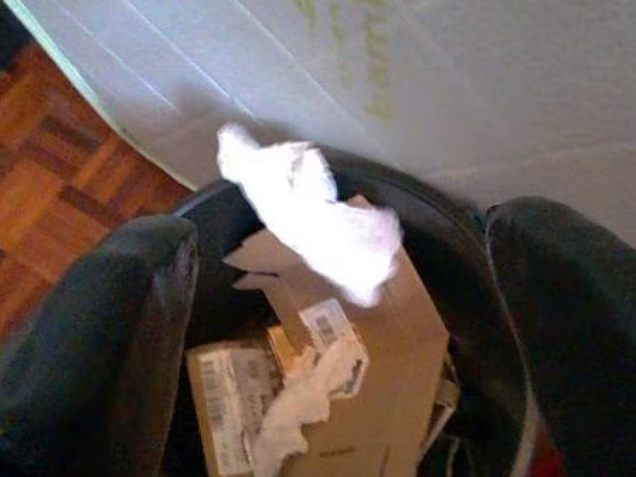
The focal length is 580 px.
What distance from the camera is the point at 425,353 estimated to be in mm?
439

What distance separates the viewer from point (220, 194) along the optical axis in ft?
1.402

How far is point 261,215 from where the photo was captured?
42.4 centimetres

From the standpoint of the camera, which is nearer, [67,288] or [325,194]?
[67,288]

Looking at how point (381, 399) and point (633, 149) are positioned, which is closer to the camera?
point (633, 149)

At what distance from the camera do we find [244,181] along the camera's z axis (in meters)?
0.414

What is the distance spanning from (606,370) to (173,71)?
426 millimetres

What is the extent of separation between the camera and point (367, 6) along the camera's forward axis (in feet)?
0.807

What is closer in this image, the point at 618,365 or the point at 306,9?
the point at 618,365

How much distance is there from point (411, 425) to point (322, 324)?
115 millimetres

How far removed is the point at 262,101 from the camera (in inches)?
15.61

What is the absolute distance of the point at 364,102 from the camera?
318mm

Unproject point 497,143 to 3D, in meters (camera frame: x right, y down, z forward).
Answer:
(0.089, -0.047, 0.279)

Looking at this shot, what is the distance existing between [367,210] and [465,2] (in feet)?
0.705

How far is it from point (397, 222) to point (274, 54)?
0.157 m

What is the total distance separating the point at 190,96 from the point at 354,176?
0.160m

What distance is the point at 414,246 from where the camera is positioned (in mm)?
429

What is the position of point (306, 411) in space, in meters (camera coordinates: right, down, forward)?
(-0.009, 0.137, 0.459)

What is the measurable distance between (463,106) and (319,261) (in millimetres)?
184

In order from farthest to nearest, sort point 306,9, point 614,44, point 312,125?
point 312,125 > point 306,9 > point 614,44

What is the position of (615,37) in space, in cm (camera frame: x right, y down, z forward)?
(10.1, -6.8, 18.8)

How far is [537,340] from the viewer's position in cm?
8.6

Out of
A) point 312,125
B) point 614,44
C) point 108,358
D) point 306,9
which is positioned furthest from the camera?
point 312,125
